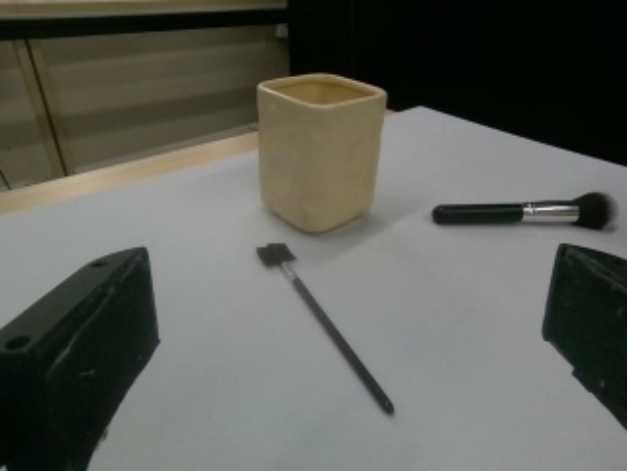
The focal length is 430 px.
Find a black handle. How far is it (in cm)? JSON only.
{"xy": [498, 212], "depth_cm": 37.2}
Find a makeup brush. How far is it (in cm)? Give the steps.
Location: (588, 210)
Edges: (434, 210), (616, 210)
Span in the image = 616 - 434 = 182 px
Physical span ≈ 15.8 cm
Distance = focal length × physical span / span in the image = 430 × 15.8 / 182 = 37.3 cm
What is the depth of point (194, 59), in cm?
153.6
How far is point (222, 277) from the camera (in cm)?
30.3
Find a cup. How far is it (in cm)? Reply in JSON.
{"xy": [320, 108], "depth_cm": 29.1}
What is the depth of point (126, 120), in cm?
147.5
